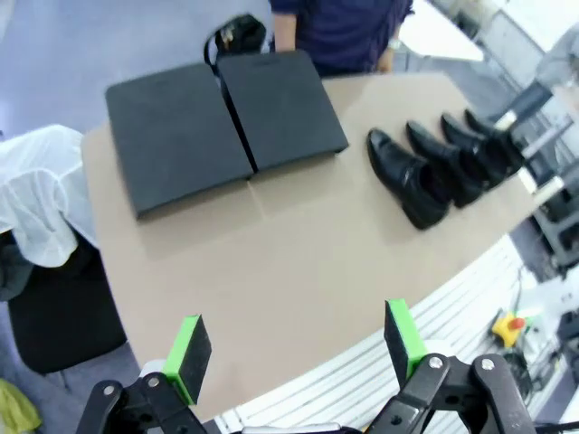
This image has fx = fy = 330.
Q: Is the spot at (140, 292) at a shallower depth than the spot at (300, 240)? True or false?
A: True
Q: The spot at (422, 23) and the spot at (447, 114): which one is nearer to the camera?
A: The spot at (447, 114)
Q: The spot at (333, 237) vs the spot at (232, 369), which is nearer the lens?
A: The spot at (232, 369)
Q: What depth would a depth sensor at the camera report for the spot at (315, 323), in centimeters? A rough figure will do. Say it as you would aloud.
A: Fifty-five centimetres
